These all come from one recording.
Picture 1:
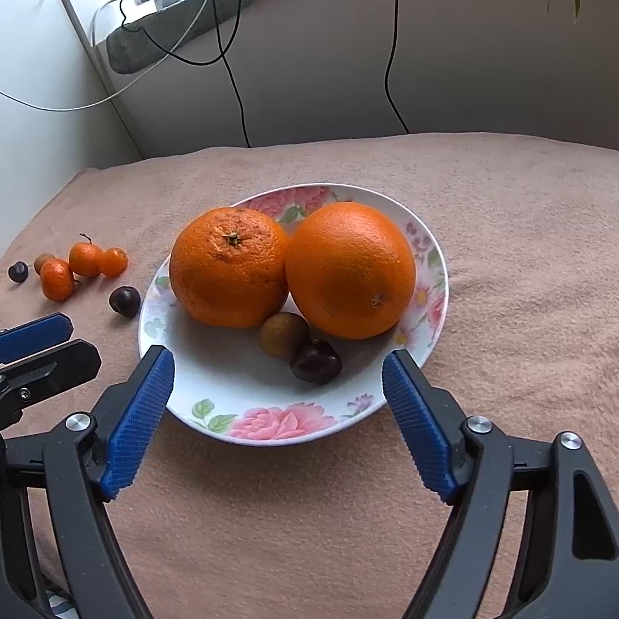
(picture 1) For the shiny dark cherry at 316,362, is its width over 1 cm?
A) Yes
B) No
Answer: A
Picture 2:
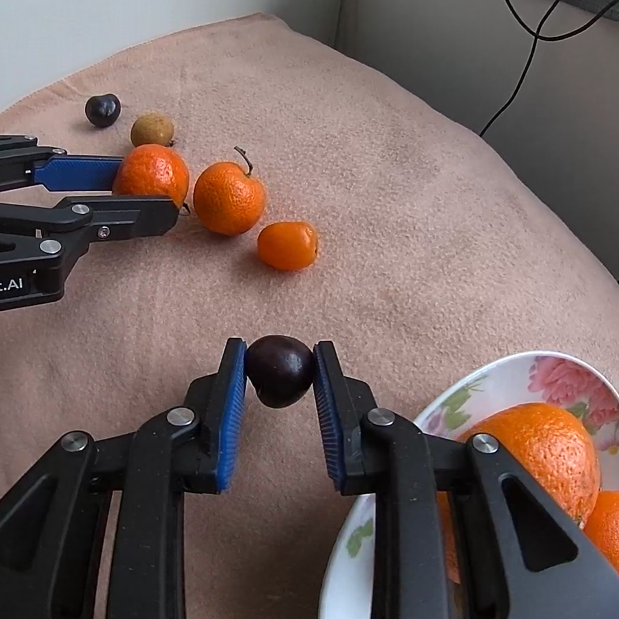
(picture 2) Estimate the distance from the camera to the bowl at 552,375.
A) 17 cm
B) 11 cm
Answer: B
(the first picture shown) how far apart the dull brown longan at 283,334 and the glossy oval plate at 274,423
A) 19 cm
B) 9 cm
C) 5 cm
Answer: C
